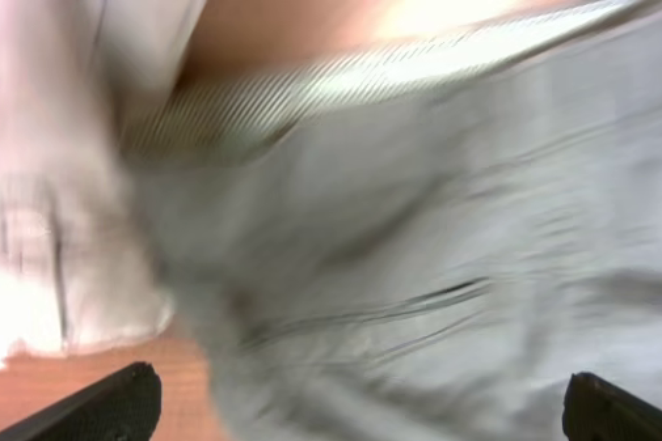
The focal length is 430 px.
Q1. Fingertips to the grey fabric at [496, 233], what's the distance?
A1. around 12.8 centimeters

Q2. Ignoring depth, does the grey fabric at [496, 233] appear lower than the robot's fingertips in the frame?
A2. no

